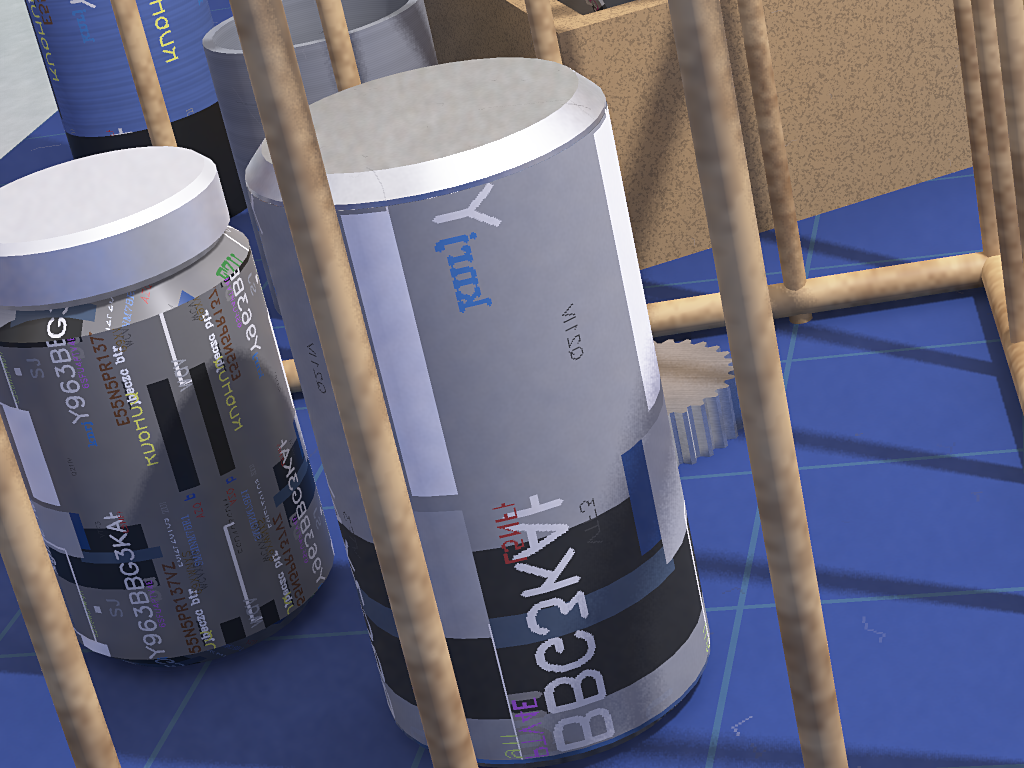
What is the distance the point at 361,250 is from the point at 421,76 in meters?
0.056

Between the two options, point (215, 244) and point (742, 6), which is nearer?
point (215, 244)

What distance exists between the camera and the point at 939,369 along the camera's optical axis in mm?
514

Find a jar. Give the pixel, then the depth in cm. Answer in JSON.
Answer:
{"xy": [153, 410], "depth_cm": 42.8}

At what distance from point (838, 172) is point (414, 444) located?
0.288 m

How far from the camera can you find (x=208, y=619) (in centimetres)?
44.8

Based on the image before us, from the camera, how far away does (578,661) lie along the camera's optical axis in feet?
1.260

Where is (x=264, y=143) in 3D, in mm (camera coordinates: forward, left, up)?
(376, 44, 43)

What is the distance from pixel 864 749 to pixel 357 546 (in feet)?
0.329

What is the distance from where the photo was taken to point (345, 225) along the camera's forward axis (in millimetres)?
350

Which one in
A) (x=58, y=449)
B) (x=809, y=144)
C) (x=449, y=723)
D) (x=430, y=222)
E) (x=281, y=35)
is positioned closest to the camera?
(x=281, y=35)

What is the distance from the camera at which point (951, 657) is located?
402 millimetres

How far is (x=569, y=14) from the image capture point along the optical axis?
0.596 metres

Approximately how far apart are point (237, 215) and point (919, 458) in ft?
1.082

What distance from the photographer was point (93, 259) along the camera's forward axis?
416 mm

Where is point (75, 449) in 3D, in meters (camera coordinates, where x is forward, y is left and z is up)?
(0.432, 0.090, -0.014)

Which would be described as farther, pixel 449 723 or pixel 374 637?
pixel 374 637

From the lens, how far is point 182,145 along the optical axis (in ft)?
2.349
